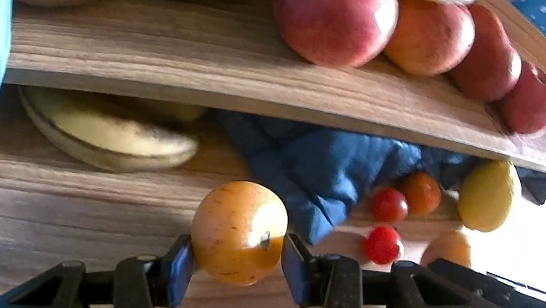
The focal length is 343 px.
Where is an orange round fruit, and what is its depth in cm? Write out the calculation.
Location: (239, 233)
Edges: (225, 284), (249, 181)
Span in the image = sqrt((249 - 225)**2 + (284 - 181)**2) = 106 px
Actual span ~ 4.3 cm
Depth = focal length * actual span / span in the image = 343 * 4.3 / 106 = 13.9 cm
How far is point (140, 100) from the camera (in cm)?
17.5
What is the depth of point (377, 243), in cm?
19.4
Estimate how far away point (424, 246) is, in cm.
22.1
